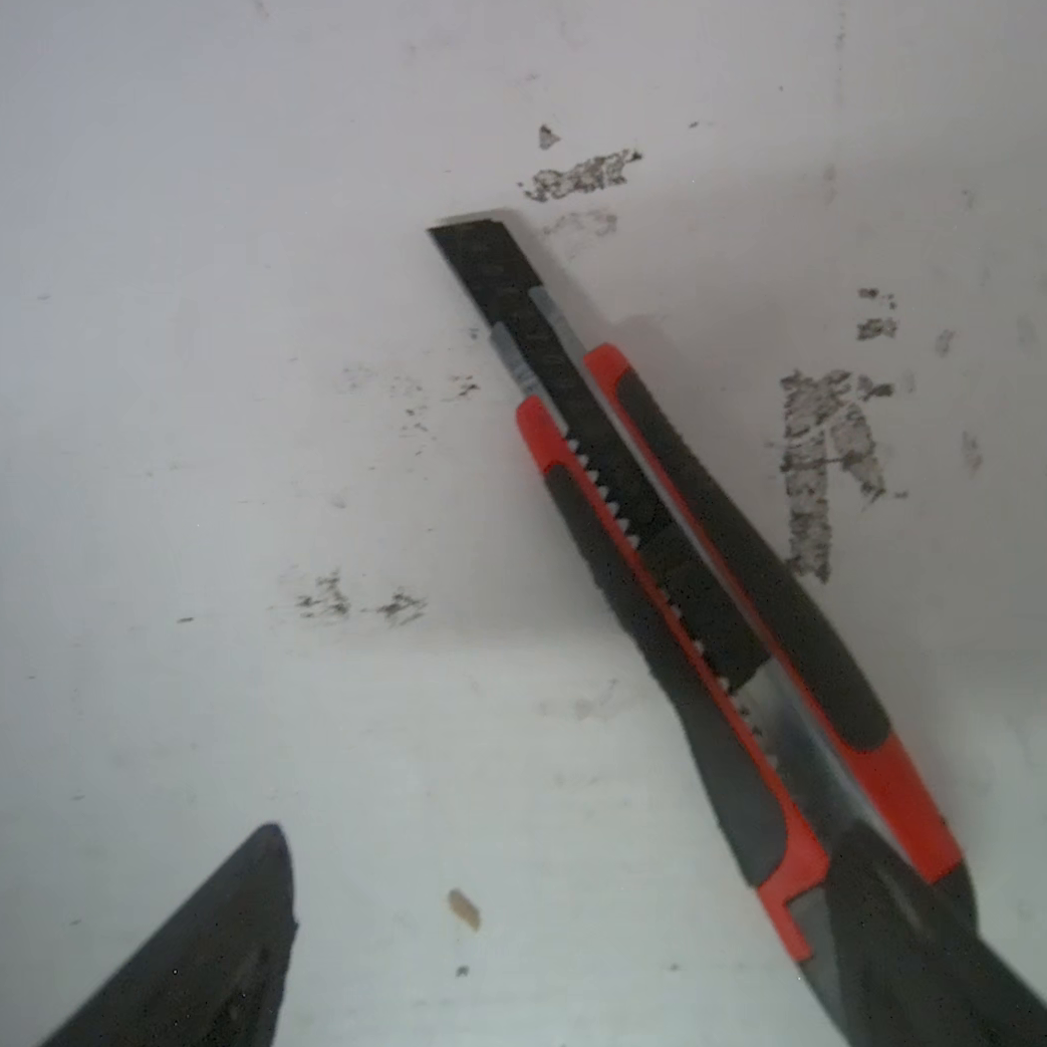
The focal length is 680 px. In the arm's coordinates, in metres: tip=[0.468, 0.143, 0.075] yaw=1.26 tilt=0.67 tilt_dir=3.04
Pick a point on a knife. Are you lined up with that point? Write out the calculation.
Knife: at (690, 589)
Going straight down, the gripper lands at: (601, 760)
Gap right in the image ≈ 0.020 m
Gap up in the image ≈ 0.035 m
Image right, in the arm's axes = (cos(yaw), sin(yaw)) = (cos(1.26), sin(1.26)) = (0.306, 0.952)
Image up, in the arm's axes = (-sin(yaw), cos(yaw)) = (-0.952, 0.306)
Move = gap right * image right + gap up * image up = 0.020 * (0.306, 0.952) + 0.035 * (-0.952, 0.306) = (-0.027, 0.030) m
New position = tip + move = (0.468, 0.143) + (-0.027, 0.030) = (0.441, 0.173) m
Distance to move = sqrt((-0.027)^2 + 0.030^2) = 0.040 m
Lined up (within 0.02 m)? 0.040 >= 0.02, so no
